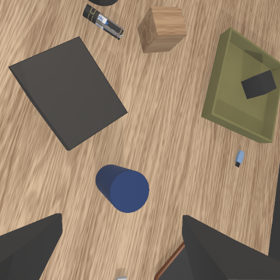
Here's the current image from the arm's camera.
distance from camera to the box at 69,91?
Its depth is about 0.138 meters.
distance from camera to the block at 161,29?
Its depth is about 0.223 meters.
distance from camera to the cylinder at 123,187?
Its depth is about 0.165 meters.
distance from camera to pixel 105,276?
Its depth is about 0.229 meters.
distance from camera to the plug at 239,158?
Its depth is about 0.312 meters.
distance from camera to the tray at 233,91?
Its depth is about 0.318 meters.
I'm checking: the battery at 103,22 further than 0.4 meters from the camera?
No.
